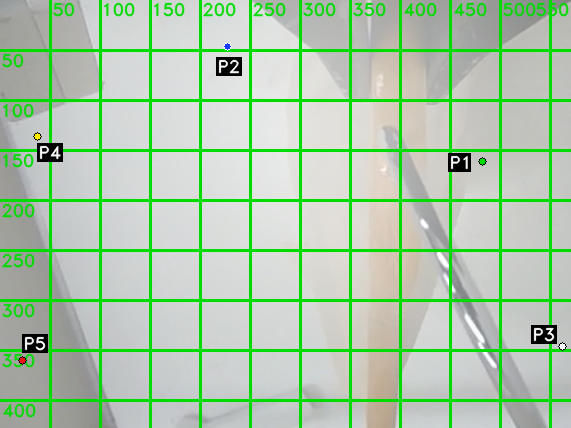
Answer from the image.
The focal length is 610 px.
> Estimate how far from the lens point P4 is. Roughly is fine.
72 centimetres
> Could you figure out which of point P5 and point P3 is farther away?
Point P5
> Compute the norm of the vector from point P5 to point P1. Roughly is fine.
60 centimetres
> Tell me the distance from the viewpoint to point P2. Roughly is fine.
58 centimetres
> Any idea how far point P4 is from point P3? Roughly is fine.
60 centimetres
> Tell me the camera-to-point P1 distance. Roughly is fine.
51 centimetres
